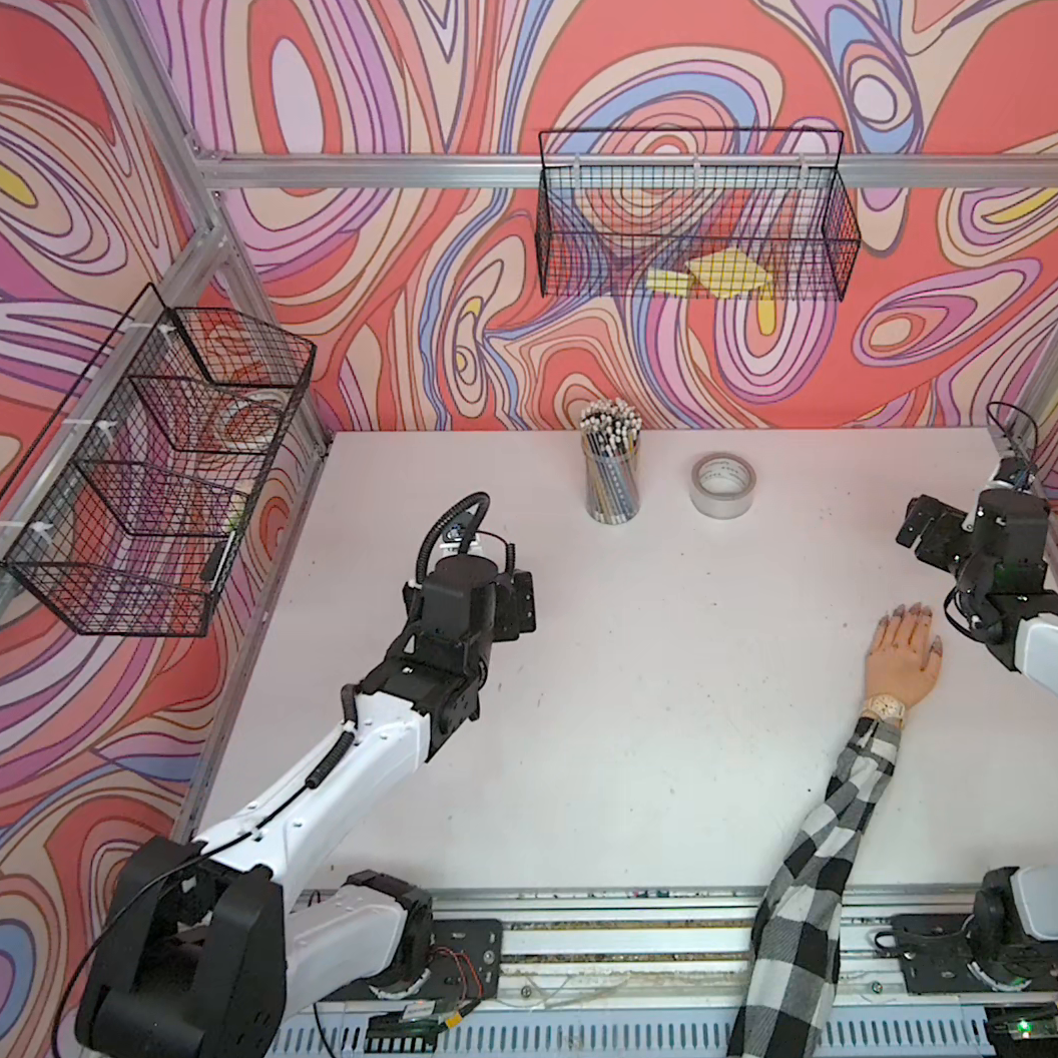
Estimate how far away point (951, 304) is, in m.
1.093
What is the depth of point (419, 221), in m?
0.988
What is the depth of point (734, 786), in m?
0.869
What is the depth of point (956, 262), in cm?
104.2
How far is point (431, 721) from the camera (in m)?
0.588
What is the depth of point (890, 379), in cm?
119.9
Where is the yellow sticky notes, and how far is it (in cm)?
(722, 273), 93.2 cm
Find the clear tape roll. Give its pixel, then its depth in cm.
(720, 484), 115.1 cm
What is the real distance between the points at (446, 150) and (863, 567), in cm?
79.0
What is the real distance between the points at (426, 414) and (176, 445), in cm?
44.3
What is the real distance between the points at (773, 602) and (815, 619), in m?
0.060
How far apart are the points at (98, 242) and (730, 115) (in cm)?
71.7
